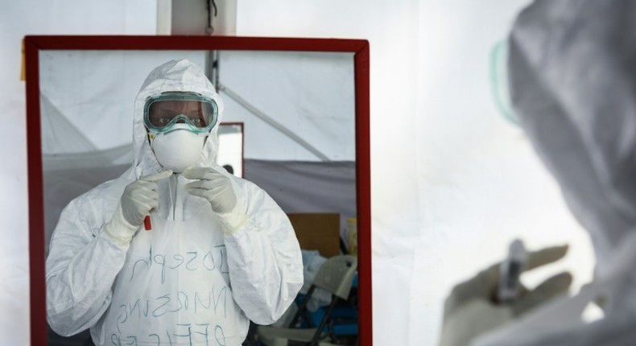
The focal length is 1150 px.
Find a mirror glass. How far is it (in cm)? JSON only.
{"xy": [254, 129], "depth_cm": 183.8}
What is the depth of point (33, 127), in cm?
184.5
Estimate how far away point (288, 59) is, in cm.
185.9
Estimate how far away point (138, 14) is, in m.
1.878
